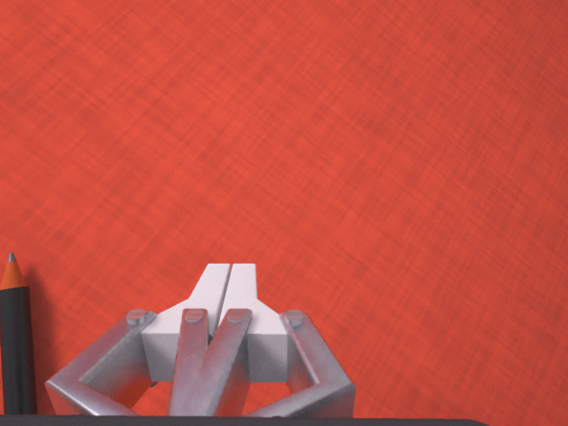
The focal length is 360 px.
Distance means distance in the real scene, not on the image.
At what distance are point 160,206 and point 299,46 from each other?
16.4 cm

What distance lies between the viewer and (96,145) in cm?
23.6

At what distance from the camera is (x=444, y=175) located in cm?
29.1

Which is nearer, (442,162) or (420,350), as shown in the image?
(420,350)

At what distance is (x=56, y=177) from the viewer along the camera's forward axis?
8.92 inches

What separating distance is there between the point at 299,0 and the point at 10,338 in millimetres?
304

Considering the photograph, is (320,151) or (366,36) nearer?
(320,151)

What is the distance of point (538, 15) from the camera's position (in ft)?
1.147

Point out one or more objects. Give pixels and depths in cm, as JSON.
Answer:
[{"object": "marker", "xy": [17, 343], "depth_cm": 19.4}]

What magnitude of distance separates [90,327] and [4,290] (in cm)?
4.8

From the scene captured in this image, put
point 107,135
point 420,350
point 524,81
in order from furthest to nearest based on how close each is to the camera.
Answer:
point 524,81, point 420,350, point 107,135

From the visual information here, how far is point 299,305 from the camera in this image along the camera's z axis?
0.245 meters

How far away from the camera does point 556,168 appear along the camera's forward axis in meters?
0.319

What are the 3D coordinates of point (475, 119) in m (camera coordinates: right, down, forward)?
(0.164, -0.080, 0.309)

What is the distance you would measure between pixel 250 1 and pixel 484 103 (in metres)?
0.215

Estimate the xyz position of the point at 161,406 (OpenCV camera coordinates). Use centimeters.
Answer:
(-7.4, 11.6, 21.6)

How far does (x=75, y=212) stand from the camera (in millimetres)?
225

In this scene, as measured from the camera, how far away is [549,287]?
29.3cm
